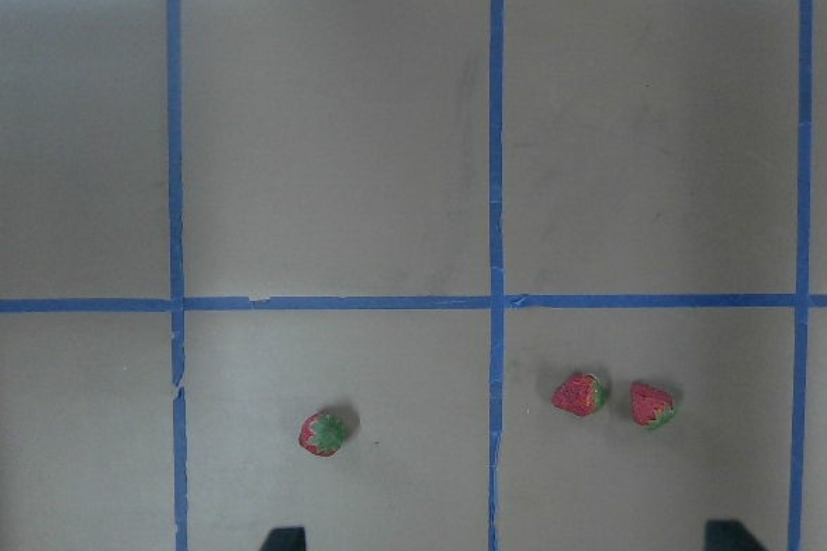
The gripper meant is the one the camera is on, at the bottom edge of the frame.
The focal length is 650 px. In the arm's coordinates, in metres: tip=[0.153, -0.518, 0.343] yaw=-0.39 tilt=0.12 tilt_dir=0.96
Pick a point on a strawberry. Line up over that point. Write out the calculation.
Strawberry: at (580, 397)
Going straight down, the gripper lands at: (462, 384)
Error right in the picture ~ 0.086 m
Error up in the picture ~ -0.009 m
Picture right, in the arm's axes = (cos(yaw), sin(yaw)) = (cos(-0.39), sin(-0.39)) = (0.925, -0.380)
Picture up, in the arm's axes = (-sin(yaw), cos(yaw)) = (0.380, 0.925)
Move = error right * picture right + error up * picture up = 0.086 * (0.925, -0.380) + (-0.009) * (0.380, 0.925) = (0.076, -0.041) m
Target = tip + move = (0.153, -0.518) + (0.076, -0.041) = (0.229, -0.559) m
Length of the move = sqrt(0.076**2 + (-0.041)**2) = 0.086 m
Lined up to begin with (within 0.02 m)? 0.086 >= 0.02, so no
